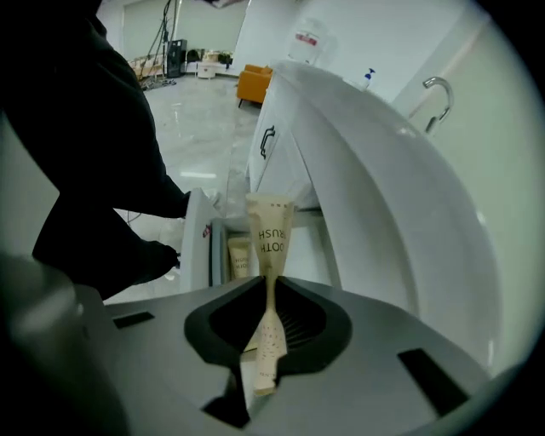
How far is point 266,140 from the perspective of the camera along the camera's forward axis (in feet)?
1.541

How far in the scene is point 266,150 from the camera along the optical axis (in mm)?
468

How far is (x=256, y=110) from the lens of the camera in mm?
1629

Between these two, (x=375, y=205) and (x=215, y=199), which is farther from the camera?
(x=215, y=199)

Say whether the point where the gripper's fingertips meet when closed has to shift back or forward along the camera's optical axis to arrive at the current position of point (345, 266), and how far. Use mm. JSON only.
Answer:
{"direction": "forward", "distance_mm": 35}

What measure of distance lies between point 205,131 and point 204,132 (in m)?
0.020

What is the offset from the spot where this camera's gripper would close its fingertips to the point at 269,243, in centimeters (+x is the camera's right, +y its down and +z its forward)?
(0.5, -2.8, 0.7)

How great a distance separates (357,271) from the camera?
12.1cm

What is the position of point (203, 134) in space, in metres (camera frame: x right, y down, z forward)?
(-0.731, -0.865, 1.153)

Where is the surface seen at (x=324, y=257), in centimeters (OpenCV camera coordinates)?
(12.5, 10.2, 28.6)

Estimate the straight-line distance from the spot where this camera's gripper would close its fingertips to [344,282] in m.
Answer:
0.110

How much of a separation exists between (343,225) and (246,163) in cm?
108.7

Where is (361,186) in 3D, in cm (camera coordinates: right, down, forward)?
(9.2, -2.9, 11.5)

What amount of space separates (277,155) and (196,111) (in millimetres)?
1928

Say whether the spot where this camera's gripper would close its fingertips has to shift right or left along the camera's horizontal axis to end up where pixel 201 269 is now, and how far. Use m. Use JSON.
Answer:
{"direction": "left", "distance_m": 0.091}

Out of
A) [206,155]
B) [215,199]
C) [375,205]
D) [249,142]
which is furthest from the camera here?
[249,142]

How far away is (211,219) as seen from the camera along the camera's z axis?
21.6 cm

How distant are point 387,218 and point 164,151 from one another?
62.86 inches

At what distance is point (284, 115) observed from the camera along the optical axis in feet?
1.021

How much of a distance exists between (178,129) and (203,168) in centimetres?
82.9

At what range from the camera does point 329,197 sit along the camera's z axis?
172 mm

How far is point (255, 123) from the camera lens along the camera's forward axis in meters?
1.439

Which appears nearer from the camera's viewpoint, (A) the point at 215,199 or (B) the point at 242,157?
(A) the point at 215,199

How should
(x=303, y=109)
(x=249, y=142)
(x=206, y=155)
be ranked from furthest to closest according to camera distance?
1. (x=249, y=142)
2. (x=206, y=155)
3. (x=303, y=109)

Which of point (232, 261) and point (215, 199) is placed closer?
point (232, 261)

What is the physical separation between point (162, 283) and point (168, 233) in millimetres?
333

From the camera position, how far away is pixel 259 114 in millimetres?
1568
